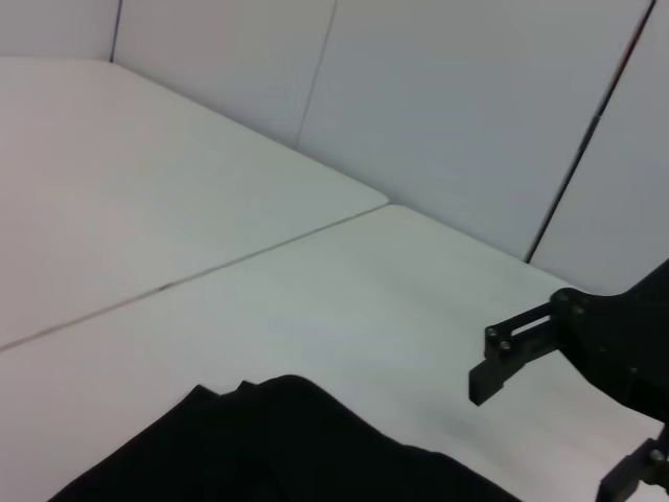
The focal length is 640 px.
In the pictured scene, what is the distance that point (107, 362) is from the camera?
0.409 meters

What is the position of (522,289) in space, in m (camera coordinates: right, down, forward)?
(0.229, 0.040, 0.752)

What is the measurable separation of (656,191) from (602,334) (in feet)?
1.667

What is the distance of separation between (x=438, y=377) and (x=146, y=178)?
0.383 meters

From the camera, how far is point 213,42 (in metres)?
0.993

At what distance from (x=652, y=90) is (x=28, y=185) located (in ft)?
2.209

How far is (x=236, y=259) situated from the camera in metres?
0.593

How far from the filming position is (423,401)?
0.481 metres

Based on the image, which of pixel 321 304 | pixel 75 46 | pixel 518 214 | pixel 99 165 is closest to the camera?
pixel 321 304

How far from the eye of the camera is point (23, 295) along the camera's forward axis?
44.4 centimetres

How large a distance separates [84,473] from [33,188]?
1.134 feet

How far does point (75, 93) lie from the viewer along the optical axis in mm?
878

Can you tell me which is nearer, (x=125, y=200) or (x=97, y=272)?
(x=97, y=272)

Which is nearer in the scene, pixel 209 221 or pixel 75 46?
pixel 209 221

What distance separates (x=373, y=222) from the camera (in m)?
0.799

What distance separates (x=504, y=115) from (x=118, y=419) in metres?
0.628

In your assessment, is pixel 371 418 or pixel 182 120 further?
pixel 182 120

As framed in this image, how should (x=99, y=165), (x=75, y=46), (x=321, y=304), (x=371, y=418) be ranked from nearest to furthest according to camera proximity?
(x=371, y=418), (x=321, y=304), (x=99, y=165), (x=75, y=46)

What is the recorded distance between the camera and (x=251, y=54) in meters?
0.968

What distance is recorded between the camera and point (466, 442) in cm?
45.1

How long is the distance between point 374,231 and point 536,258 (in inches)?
9.13

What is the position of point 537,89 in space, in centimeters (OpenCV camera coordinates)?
(25.9, -20.4, 79.1)

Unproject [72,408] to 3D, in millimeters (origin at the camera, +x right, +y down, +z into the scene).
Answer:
(-144, 87, 365)
